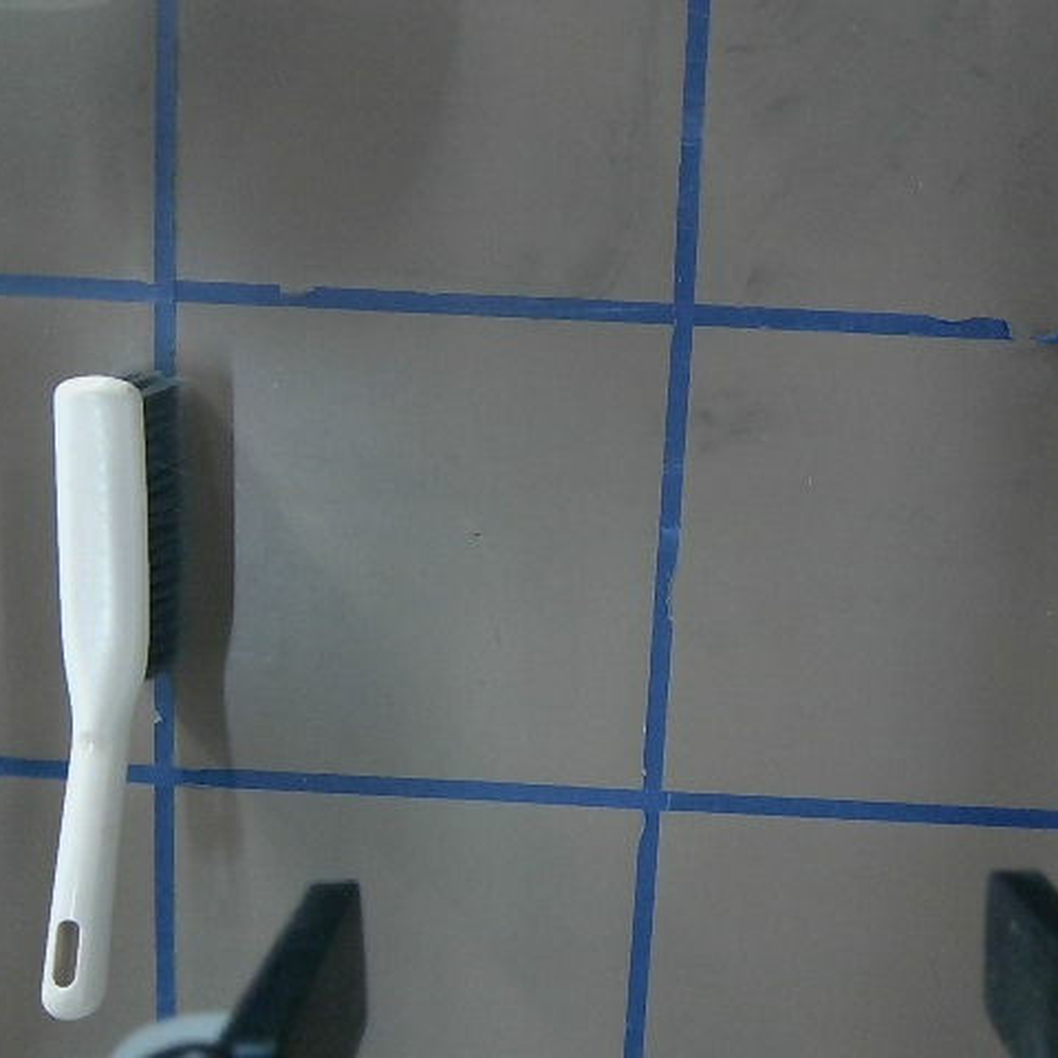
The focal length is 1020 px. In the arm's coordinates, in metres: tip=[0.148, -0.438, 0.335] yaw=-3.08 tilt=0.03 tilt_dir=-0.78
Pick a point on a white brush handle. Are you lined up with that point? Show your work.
White brush handle: pixel (100, 483)
Where the gripper would land: (633, 598)
Gap right in the picture ≈ -0.229 m
Gap up in the picture ≈ 0.061 m
Picture right, in the arm's axes = (cos(yaw), sin(yaw)) = (cos(-3.08), sin(-3.08)) = (-0.998, -0.062)
Picture up, in the arm's axes = (-sin(yaw), cos(yaw)) = (0.062, -0.998)
Move = gap right × picture right + gap up × picture up = -0.229 × (-0.998, -0.062) + 0.061 × (0.062, -0.998) = (0.232, -0.047) m
Target = tip + move = (0.148, -0.438) + (0.232, -0.047) = (0.380, -0.485) m
Distance to move = √(0.232² + (-0.047)²) = 0.237 m
Lined up (within 0.02 m)? 0.237 ≥ 0.02, so no
